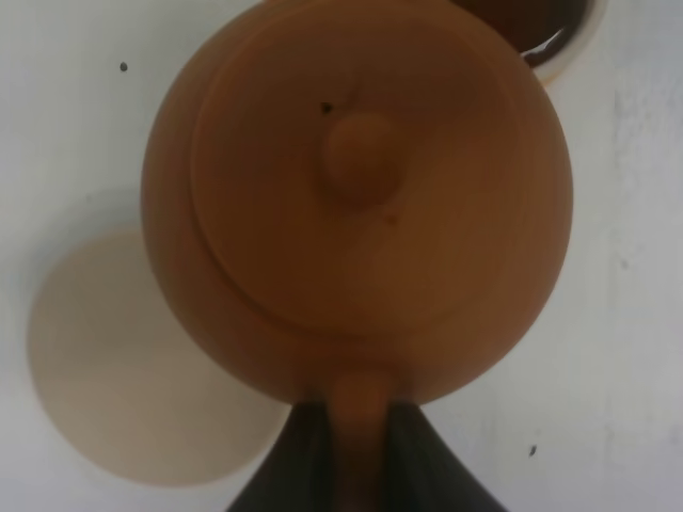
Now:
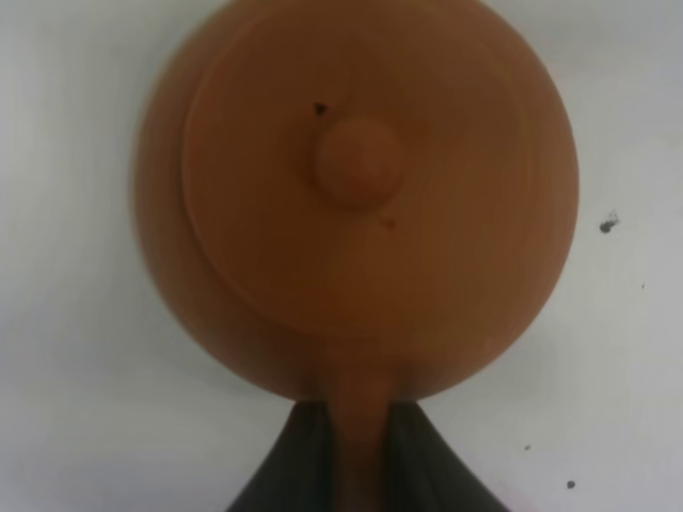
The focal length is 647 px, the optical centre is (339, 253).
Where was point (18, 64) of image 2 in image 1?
out of view
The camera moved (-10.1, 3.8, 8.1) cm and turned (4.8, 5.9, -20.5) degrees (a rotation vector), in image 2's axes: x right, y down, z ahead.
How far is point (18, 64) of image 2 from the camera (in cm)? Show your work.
In image 1: out of view, so can't triangulate
Depth by eye ≈ 16.5 cm
